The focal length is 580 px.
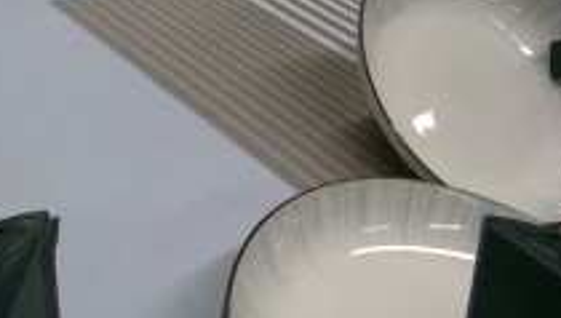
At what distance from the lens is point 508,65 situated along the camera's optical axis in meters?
0.399

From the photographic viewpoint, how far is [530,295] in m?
0.089

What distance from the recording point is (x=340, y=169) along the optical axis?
32.3 centimetres

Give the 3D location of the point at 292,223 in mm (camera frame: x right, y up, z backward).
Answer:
(4, -25, -222)

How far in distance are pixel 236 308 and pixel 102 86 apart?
0.188 meters

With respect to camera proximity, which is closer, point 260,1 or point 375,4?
point 375,4

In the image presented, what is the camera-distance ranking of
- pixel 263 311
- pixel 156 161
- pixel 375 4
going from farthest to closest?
pixel 375 4, pixel 156 161, pixel 263 311

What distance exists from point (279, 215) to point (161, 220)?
63mm

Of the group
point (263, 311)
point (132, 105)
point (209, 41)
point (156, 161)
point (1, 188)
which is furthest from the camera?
point (209, 41)

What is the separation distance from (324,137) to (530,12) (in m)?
0.171

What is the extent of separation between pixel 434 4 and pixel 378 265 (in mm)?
206

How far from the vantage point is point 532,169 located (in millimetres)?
364

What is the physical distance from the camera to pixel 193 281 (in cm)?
23.0

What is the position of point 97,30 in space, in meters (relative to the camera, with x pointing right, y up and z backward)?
(-0.118, 0.082, -0.369)

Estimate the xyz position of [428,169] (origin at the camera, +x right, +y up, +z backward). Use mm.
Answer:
(78, -7, -322)

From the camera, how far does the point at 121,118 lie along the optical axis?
0.990 ft

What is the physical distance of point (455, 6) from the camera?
39.6 centimetres

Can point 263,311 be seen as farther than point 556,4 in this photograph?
No

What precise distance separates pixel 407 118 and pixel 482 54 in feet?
0.288

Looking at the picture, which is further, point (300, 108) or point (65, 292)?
point (300, 108)

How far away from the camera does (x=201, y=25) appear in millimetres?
413

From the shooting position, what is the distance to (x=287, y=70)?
39.5 cm

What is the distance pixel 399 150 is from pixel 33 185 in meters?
0.185
